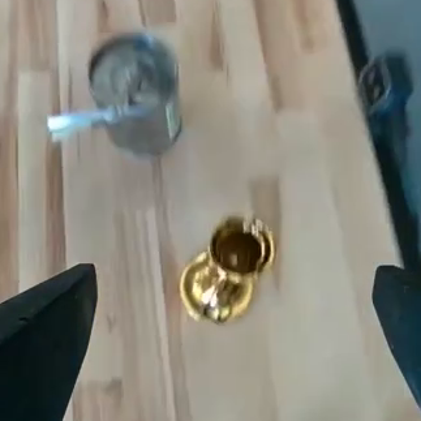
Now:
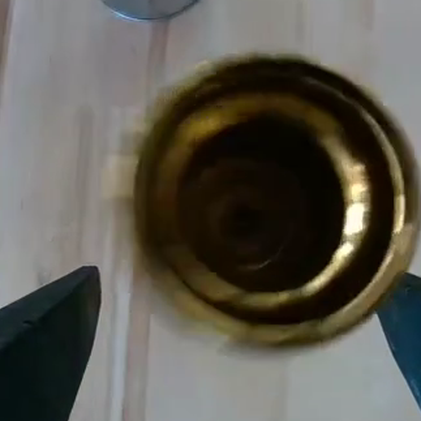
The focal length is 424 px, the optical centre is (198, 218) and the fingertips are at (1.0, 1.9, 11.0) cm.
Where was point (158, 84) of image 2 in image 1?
[160, 192]
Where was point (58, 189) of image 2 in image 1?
[109, 265]
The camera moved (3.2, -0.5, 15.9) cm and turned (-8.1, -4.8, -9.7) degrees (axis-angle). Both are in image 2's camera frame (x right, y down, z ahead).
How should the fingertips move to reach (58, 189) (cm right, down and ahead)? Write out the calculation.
Same point in image 1: (109, 265)
Lens distortion: small
With the camera's turn undone = (109, 265) rotated by (8.1, 4.8, 9.7) degrees = (144, 192)
Shift in x = 144 - 58 = 86 px
Pixels from centre = 144 - 198 = -54 px
Depth = (focal length * move right - pixels from centre * move ahead) / shift = (424 * 3.2 - (-54) * 15.9) / 86 = (1356.8 - (-858.6)) / 86 = 2215.4 / 86 = 25.8 cm
Right of the camera = (x - centre x) * depth / focal length = (58 - 198) * 25.8 / 424 = -8.5 cm
Down from the camera = (y - centre y) * depth / focal length = (189 - 218) * 25.8 / 424 = -1.8 cm
From the fingertips = (right, down, depth) - fingertips = (-8.5, -1.8, 25.8) - (1.0, 1.9, 11.0) = (-9.5, -3.7, 14.8) cm
Would the fingertips close on that exact spot? no
